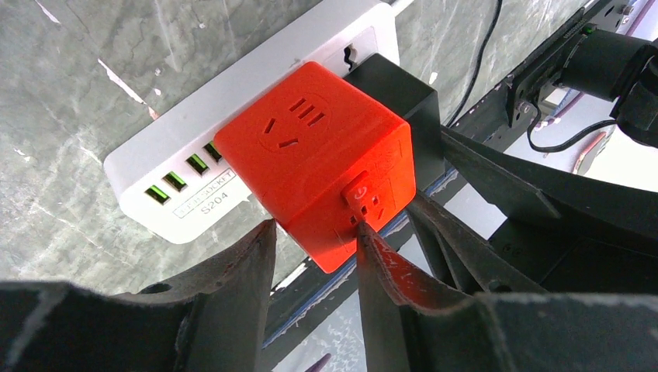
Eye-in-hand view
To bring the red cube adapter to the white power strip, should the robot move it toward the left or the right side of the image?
left
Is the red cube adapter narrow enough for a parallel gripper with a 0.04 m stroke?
No.
